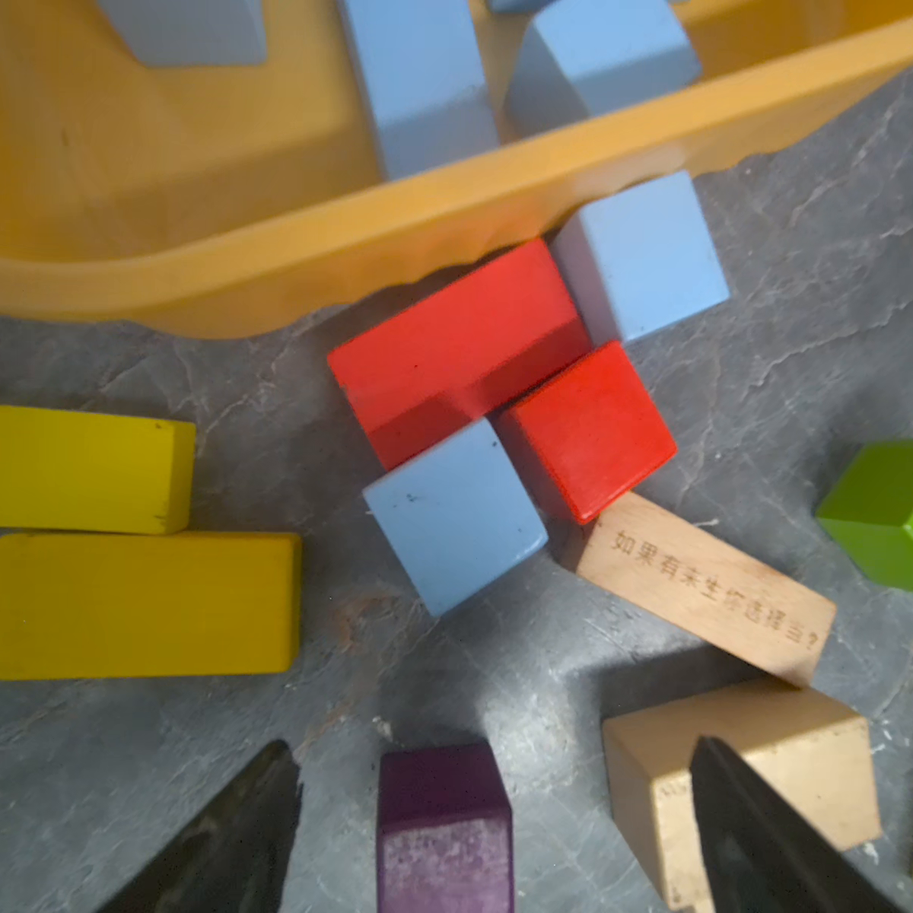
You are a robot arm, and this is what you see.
<question>Counting pixel rows from the top of the image, which of the blue cube near 414,39 or the red cube near 586,435 has the higher row index?</question>
<answer>The red cube.</answer>
<question>If a scanner read this picture from top to bottom, which of the blue cube near 414,39 or the blue block near 454,511 would get scanned first?</question>
<answer>The blue cube.</answer>
<question>If the camera pans left, does the yellow bin near 38,179 leave the frame earlier or later than whatever is at the centre right now?</question>
<answer>Later.</answer>
<question>If the image were rotated 180 degrees, which side of the red cube near 586,435 would the blue cube near 414,39 be on, right or left?</question>
<answer>Right.</answer>
<question>A speaker who always confuses left and right asks for 'the left one' of the blue cube near 414,39 and the red cube near 586,435 in this picture. Which do they actually want, the blue cube near 414,39 or the red cube near 586,435?</question>
<answer>The red cube.</answer>
